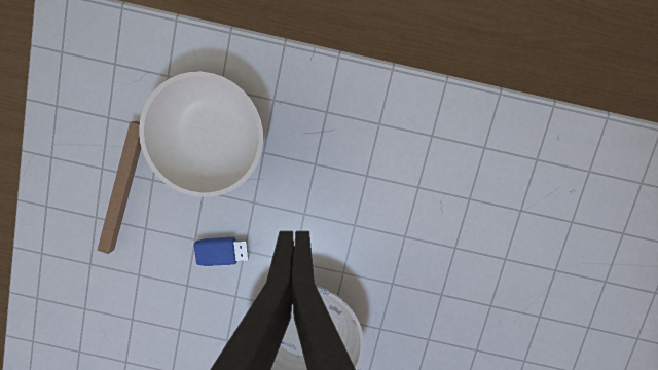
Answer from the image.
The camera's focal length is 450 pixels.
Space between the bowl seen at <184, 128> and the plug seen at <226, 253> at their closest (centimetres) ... 3.8
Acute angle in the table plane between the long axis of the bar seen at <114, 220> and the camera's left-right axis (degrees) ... 71
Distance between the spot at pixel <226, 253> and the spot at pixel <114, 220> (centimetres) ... 8.2
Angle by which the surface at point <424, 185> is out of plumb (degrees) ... 90
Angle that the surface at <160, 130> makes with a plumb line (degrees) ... 36
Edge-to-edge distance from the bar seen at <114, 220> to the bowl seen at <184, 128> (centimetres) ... 1.1
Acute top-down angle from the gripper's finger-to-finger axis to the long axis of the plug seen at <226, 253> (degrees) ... 4
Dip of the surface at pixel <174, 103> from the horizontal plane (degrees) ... 50
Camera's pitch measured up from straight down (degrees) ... 11
